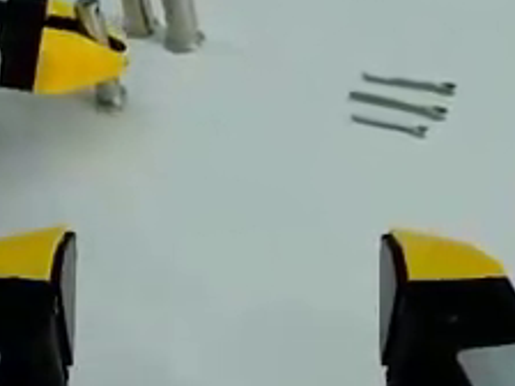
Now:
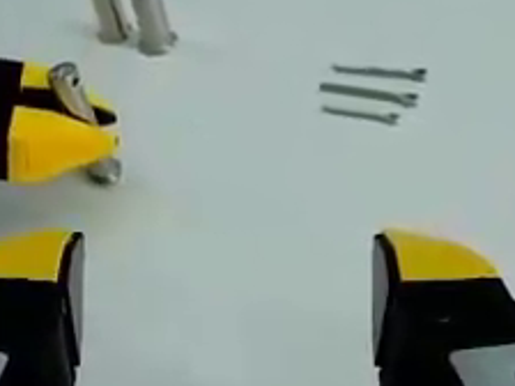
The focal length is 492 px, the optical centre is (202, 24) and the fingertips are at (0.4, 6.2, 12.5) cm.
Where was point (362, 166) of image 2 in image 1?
[385, 175]
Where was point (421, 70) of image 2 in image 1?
[450, 84]
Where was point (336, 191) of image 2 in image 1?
[355, 197]
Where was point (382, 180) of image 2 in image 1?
[405, 188]
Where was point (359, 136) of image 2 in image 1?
[386, 147]
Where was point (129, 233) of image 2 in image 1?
[136, 218]
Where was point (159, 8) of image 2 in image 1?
[189, 5]
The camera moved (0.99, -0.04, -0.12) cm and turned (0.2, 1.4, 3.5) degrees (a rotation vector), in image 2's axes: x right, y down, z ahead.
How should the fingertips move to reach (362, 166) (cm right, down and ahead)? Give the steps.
Match in image 1: (385, 175)
Lens distortion: too large to triangulate
Depth by eye ~ 20.3 cm
Right of the camera ~ 7.1 cm
Down from the camera ~ 6.3 cm
Offset = (right, down, depth) - fingertips = (7.1, 6.3, 20.3) - (0.4, 6.2, 12.5) = (6.7, 0.1, 7.8) cm
Between the fingers? no
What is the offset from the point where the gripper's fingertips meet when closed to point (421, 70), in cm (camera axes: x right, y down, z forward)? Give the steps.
Match in image 1: (450, 84)
Lens distortion: too large to triangulate
Depth by eye ~ 25.0 cm
Right of the camera ~ 12.0 cm
Down from the camera ~ 2.5 cm
Offset = (right, down, depth) - fingertips = (12.0, 2.5, 25.0) - (0.4, 6.2, 12.5) = (11.6, -3.7, 12.5) cm
Between the fingers? no
